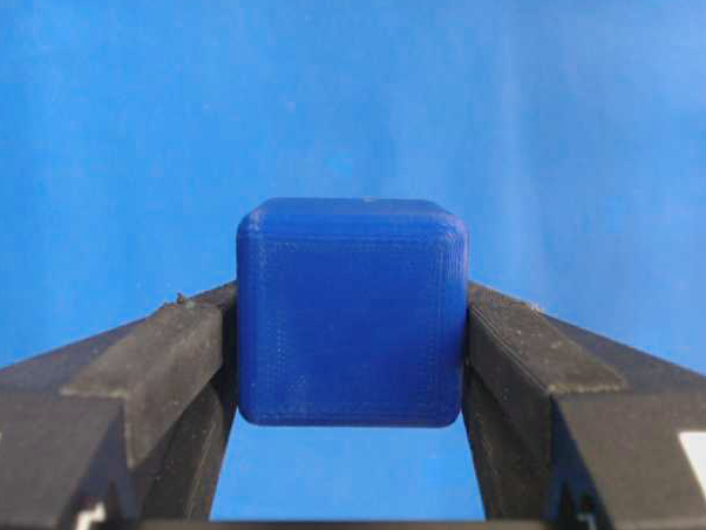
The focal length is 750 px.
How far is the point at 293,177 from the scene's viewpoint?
376mm

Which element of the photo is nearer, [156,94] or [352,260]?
[352,260]

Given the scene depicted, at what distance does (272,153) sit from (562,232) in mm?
156

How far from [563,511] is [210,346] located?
0.068 metres

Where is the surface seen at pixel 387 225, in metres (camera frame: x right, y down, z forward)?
(0.006, -0.007, 0.135)

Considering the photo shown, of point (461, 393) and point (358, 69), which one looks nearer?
point (461, 393)

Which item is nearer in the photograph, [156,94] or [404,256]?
[404,256]

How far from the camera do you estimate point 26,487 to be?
86mm

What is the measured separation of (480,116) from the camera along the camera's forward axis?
0.381m

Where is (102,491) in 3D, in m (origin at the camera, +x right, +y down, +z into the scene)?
(-0.030, 0.027, 0.088)

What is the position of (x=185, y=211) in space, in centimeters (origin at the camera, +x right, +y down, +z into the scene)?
(-8.4, -2.7, 37.3)

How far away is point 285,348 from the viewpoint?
0.446 feet

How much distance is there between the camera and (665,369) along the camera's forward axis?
3.96 inches

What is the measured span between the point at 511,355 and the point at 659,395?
0.025 meters

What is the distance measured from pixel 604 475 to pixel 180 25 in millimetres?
330

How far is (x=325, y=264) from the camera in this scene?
0.134 metres

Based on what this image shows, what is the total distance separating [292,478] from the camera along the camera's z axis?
38.9 centimetres

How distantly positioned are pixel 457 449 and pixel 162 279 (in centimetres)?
17.7

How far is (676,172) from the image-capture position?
1.289 feet

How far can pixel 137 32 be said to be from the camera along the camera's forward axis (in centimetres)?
36.2
